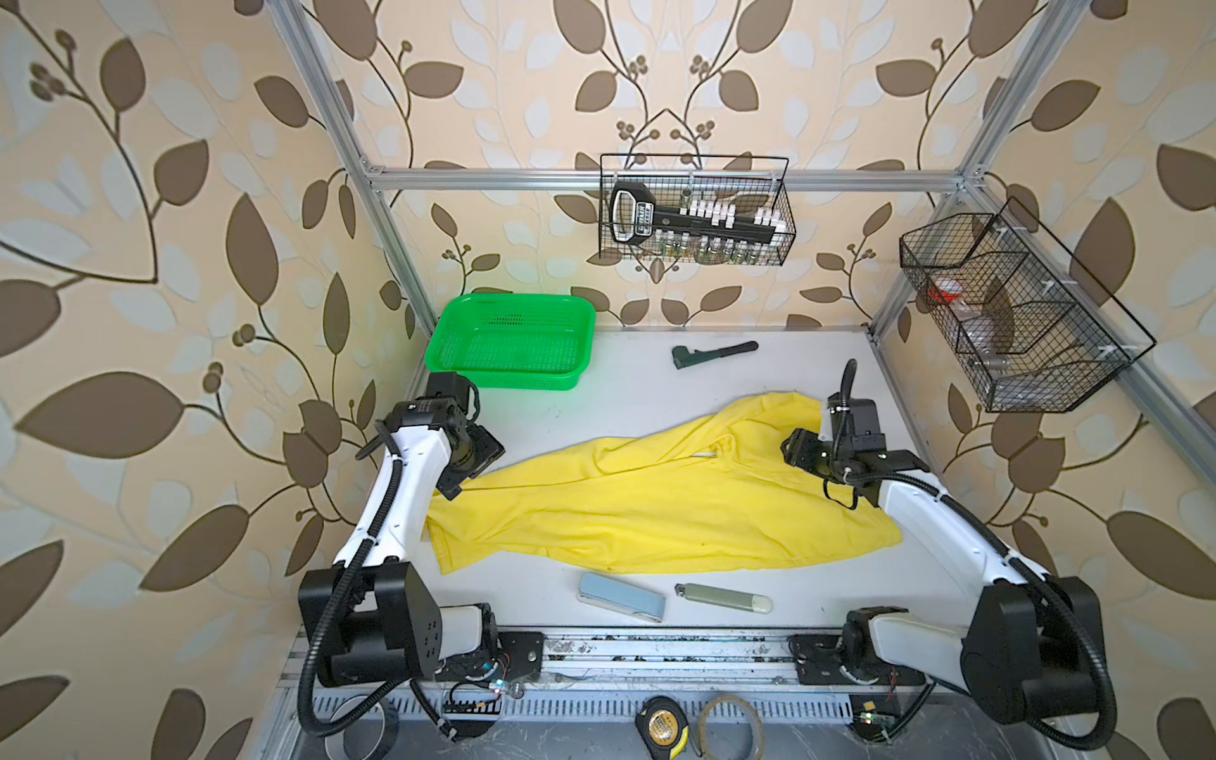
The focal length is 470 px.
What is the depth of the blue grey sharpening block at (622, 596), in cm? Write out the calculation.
Endpoints: (578, 582), (665, 609)
Real size ≈ 15.2 cm
Apparent size = √((665 - 578)² + (609 - 582)²) = 91 px
Depth = focal length × real size / apparent size = 470 × 15.2 / 91 = 78.5 cm
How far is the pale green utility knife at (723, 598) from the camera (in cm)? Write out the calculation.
Endpoints: (674, 590), (772, 606)
Real size ≈ 16.9 cm
Apparent size = √((772 - 674)² + (606 - 590)²) = 99 px
Depth = focal length × real size / apparent size = 470 × 16.9 / 99 = 80.2 cm
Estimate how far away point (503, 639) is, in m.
0.775
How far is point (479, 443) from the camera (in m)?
0.754
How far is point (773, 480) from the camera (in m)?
0.945
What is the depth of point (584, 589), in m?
0.779
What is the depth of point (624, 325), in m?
1.268
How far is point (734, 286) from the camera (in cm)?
116.4
